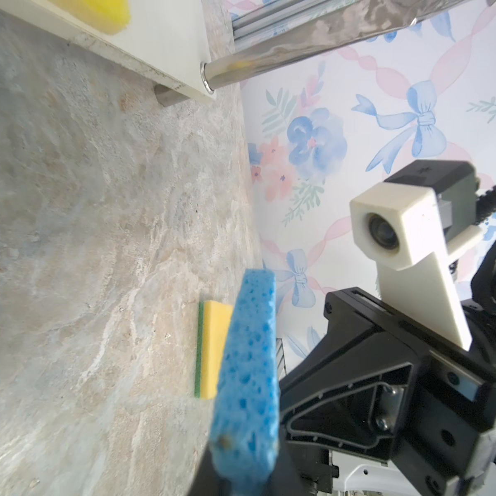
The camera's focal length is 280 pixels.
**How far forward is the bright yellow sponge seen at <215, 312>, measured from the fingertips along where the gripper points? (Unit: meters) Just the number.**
0.245

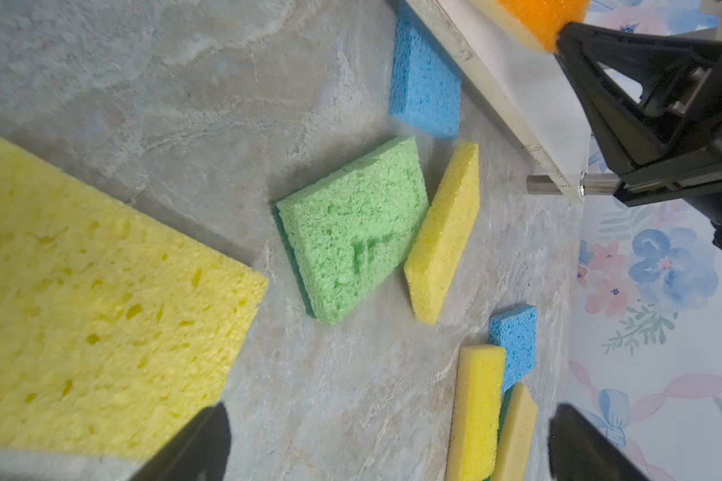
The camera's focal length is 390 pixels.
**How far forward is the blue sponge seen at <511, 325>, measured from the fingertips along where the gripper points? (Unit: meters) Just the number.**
0.278

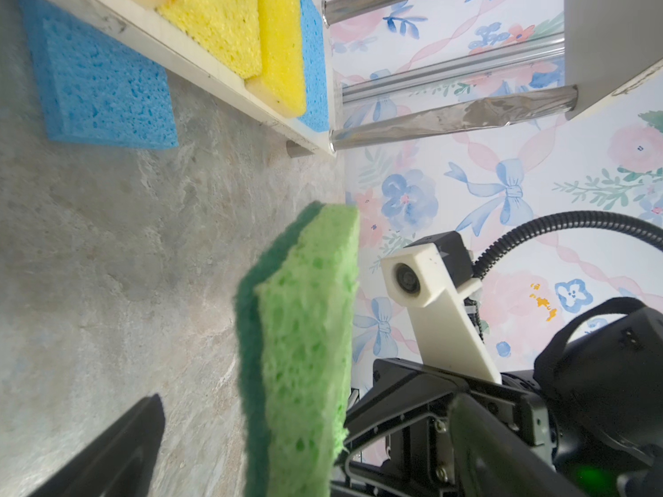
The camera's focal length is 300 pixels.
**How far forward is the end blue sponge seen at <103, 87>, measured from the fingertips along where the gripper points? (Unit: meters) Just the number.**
0.129

